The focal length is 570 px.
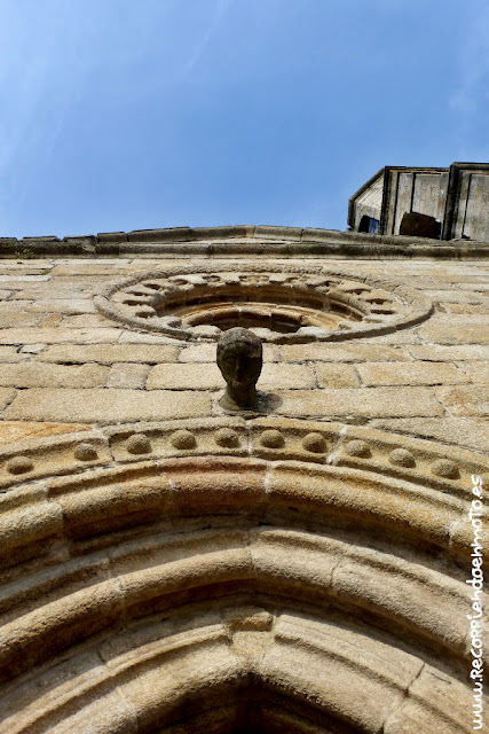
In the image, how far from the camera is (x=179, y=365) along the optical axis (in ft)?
10.8

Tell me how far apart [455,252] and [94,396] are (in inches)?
199

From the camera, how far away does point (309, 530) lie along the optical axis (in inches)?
85.4

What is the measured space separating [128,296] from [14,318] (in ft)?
3.40

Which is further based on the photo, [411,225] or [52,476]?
[411,225]

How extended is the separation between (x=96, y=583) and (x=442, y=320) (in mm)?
3226

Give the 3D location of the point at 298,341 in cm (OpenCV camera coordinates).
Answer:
(36, -17, 377)

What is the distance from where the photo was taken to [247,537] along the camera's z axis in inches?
85.2

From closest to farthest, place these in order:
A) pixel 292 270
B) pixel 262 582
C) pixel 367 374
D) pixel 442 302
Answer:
1. pixel 262 582
2. pixel 367 374
3. pixel 442 302
4. pixel 292 270

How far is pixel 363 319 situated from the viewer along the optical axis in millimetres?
4363

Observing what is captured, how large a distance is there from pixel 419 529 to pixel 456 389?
3.91 ft

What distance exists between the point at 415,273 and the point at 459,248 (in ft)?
3.70

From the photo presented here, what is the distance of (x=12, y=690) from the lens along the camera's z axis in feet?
5.47

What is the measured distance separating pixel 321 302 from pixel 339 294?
0.74 ft

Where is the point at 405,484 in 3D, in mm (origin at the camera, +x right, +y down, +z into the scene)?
(623, 453, 2186)

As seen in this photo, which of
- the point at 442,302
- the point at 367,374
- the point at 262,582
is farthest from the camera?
the point at 442,302

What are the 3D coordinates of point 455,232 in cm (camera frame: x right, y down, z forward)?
(391, -250, 1052)

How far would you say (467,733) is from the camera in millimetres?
1577

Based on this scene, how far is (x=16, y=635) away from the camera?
171 centimetres

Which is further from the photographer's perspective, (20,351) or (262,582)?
(20,351)

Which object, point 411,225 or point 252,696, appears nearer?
point 252,696

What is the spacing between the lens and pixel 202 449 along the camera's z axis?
7.88ft

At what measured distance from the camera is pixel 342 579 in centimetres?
195
